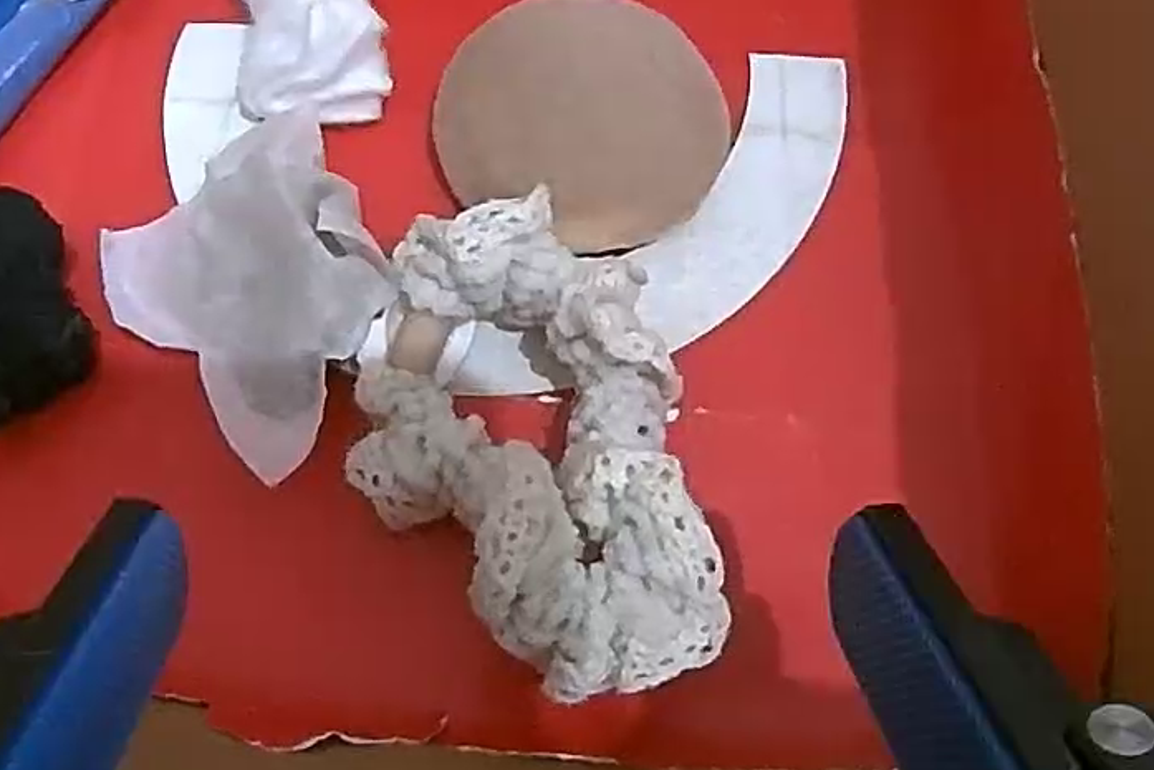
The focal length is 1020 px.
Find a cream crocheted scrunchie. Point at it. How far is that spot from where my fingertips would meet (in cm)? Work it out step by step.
Where the fingertips would meet: at (509, 530), depth ≈ 12.9 cm
Cream crocheted scrunchie: at (634, 615), depth ≈ 12.5 cm
Forward = object depth − fingertip depth = 12.5 − 12.9 = -0.4 cm
Right of the fingertips ≈ 1.6 cm
Down from the fingertips ≈ 1.1 cm
Total distance = √(forward² + right² + down²) = √((-0.4)² + 1.6² + 1.1²) = 2.0 cm
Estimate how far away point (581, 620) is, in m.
0.126
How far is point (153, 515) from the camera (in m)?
0.105
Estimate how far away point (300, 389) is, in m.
0.159
